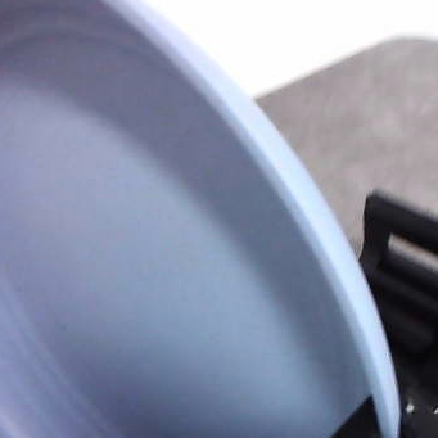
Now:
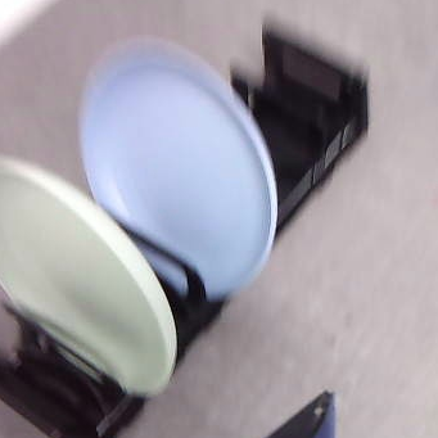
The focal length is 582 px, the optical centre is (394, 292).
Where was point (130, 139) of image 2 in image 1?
hidden
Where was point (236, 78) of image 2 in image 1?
hidden
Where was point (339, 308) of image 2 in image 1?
out of view
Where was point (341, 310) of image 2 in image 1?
out of view
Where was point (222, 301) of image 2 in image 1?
out of view
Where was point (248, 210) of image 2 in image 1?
out of view
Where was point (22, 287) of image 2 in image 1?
out of view
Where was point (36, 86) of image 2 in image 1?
hidden
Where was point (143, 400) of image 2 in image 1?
out of view
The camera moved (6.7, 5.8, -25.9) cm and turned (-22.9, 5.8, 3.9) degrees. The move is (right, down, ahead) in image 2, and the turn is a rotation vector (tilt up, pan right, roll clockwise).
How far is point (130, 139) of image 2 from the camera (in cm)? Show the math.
Match in image 1: hidden, so can't triangulate
Estimated depth ≈ 48.2 cm
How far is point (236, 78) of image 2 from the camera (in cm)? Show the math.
Match in image 1: hidden, so can't triangulate
Estimated depth ≈ 56.8 cm
